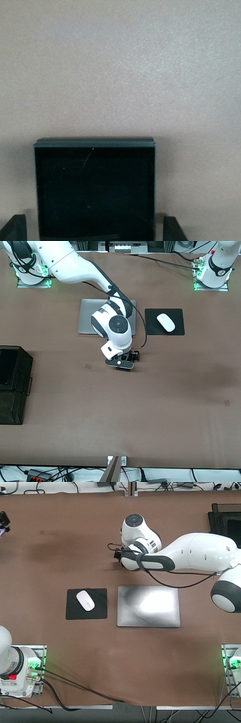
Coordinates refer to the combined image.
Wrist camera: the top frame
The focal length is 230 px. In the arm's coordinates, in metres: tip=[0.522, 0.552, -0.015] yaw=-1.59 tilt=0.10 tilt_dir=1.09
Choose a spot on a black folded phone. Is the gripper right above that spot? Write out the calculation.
Black folded phone: at (95, 201)
Spot straight below the gripper: (96, 220)
Gap right in the image: about 0.003 m
Gap up in the image: about 0.022 m
Image right, in the arm's axes = (cos(yaw), sin(yaw)) = (cos(-1.59), sin(-1.59)) = (-0.019, -1.000)
Image up, in the arm's axes = (-sin(yaw), cos(yaw)) = (1.000, -0.019)
Move = gap right * image right + gap up * image up = 0.003 * (-0.019, -1.000) + 0.022 * (1.000, -0.019) = (0.022, -0.003) m
Goal = tip + move = (0.522, 0.552) + (0.022, -0.003) = (0.544, 0.549) m
Length of the move = sqrt(0.022^2 + (-0.003)^2) = 0.022 m
Lined up (within 0.02 m)? 0.022 >= 0.02, so no
